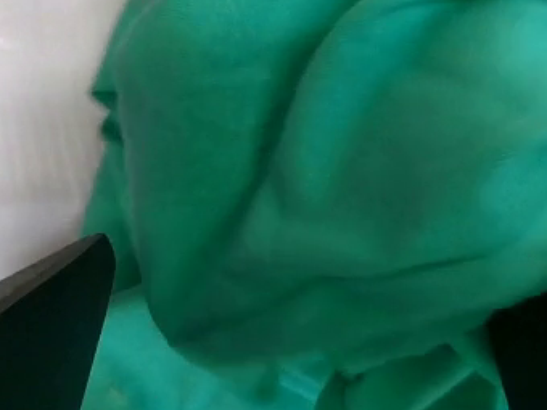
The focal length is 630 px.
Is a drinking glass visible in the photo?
No, none is visible.
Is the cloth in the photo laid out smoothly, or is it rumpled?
The cloth is rumpled, with loose folds across it.
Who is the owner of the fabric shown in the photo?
The photo does not show who owns the fabric, so I cannot tell.
checking depth order, the crumpled green garment at (456, 103) or the surface at (94, 113) nearer the camera?
The crumpled green garment at (456, 103).
Is the surface at (290, 397) nearer the camera than the surface at (44, 323), or is it the reverse?
The surface at (44, 323).
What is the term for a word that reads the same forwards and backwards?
A palindrome.
